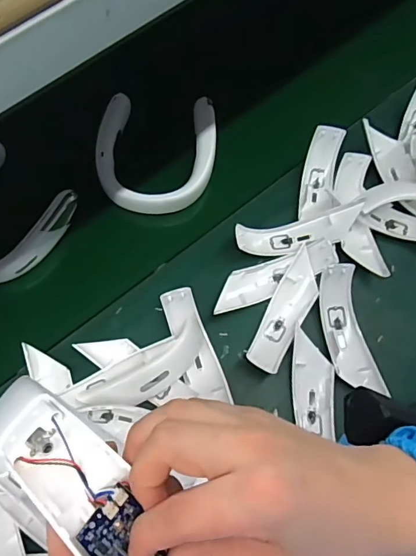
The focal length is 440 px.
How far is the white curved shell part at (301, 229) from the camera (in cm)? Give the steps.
Edge pixels: (235, 242), (357, 219)
Real size ≈ 17.5 cm
Size in the image = √((357 - 235)² + (242 - 219)²) = 124 px
Depth = focal length · real size / size in the image = 440 · 17.5 / 124 = 62.1 cm
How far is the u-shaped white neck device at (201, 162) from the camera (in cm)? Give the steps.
Edge pixels: (95, 153), (216, 153)
Real size ≈ 19.0 cm
Size in the image = 216 - 95 = 121 px
Depth = focal length · real size / size in the image = 440 · 19.0 / 121 = 69.1 cm
